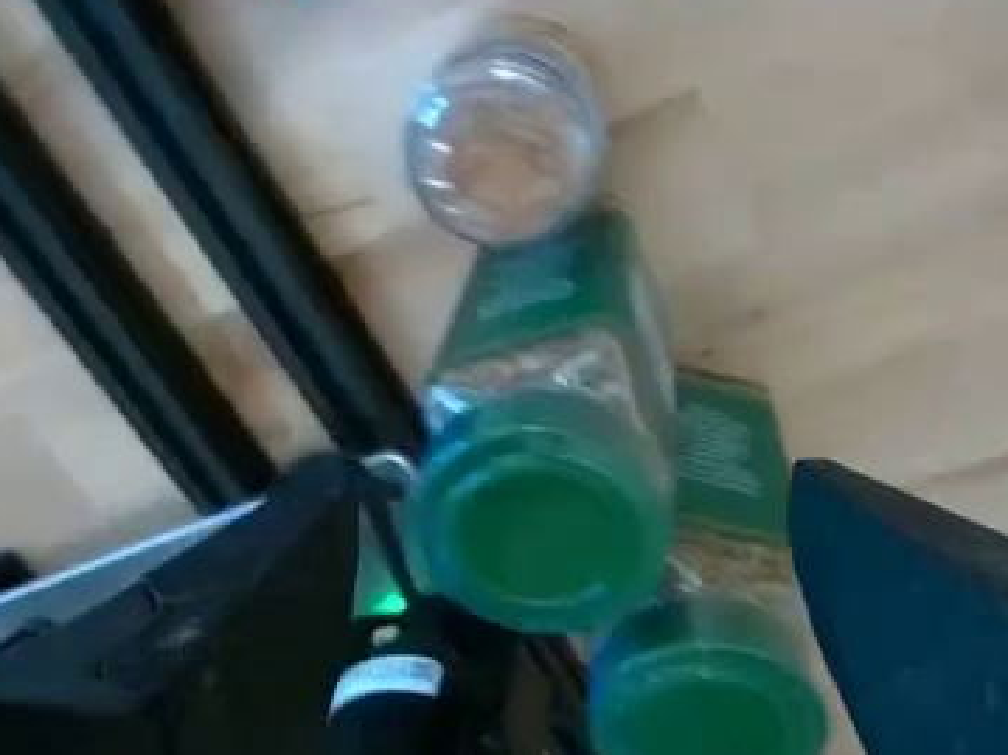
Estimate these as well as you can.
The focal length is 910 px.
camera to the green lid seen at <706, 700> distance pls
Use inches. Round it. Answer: 6 inches
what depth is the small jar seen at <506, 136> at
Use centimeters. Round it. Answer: 18 centimeters
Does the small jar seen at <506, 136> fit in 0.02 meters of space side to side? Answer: no
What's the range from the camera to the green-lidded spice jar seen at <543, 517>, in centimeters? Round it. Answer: 15 centimeters
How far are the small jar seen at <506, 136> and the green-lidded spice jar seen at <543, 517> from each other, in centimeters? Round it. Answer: 8 centimeters
